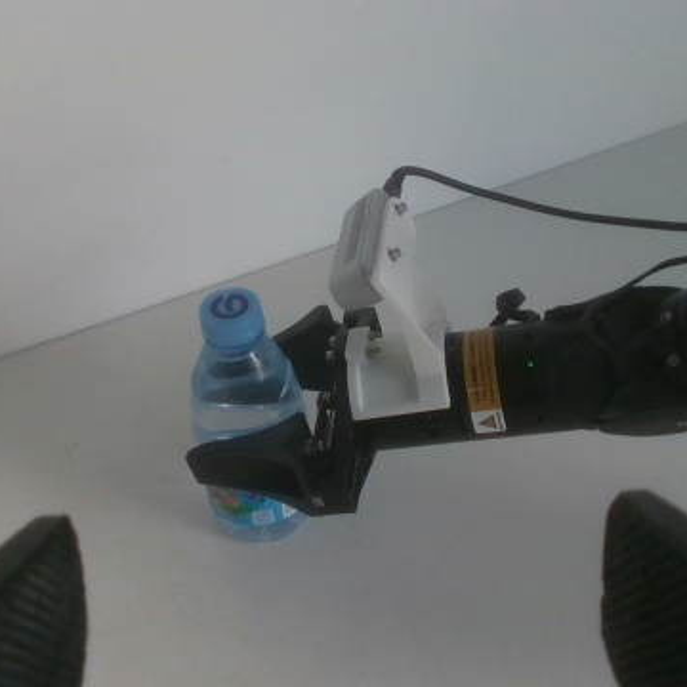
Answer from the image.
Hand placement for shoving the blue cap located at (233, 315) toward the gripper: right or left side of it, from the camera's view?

left

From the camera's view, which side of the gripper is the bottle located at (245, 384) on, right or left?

left

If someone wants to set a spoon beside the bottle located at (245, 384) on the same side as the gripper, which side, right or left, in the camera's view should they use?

right

